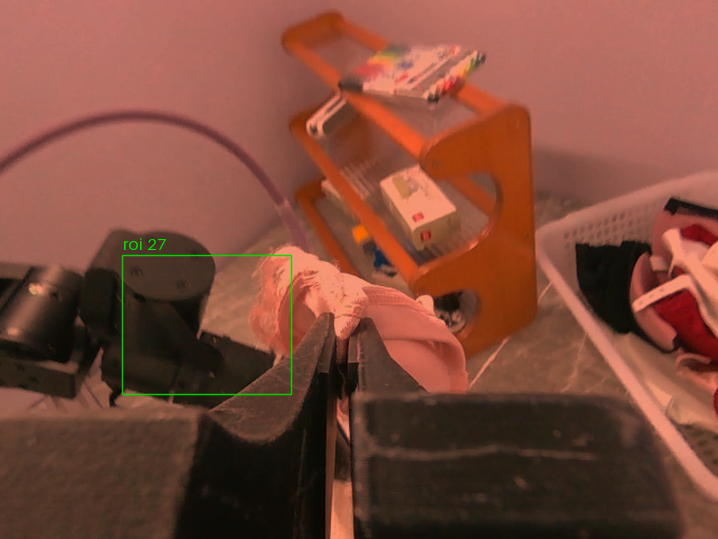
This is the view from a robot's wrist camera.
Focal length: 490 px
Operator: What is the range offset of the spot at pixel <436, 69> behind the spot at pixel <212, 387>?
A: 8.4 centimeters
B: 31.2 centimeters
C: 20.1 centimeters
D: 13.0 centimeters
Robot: C
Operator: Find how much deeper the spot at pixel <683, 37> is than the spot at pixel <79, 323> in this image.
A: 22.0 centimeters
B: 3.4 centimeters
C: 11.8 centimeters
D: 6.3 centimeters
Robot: A
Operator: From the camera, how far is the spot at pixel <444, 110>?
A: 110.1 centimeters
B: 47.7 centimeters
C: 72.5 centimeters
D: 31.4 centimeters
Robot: B
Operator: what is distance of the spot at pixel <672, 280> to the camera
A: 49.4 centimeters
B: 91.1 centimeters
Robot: A
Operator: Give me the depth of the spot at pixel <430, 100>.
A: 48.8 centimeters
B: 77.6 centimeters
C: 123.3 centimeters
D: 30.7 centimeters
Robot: A
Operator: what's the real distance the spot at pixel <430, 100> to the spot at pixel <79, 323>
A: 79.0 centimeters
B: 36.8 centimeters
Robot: B
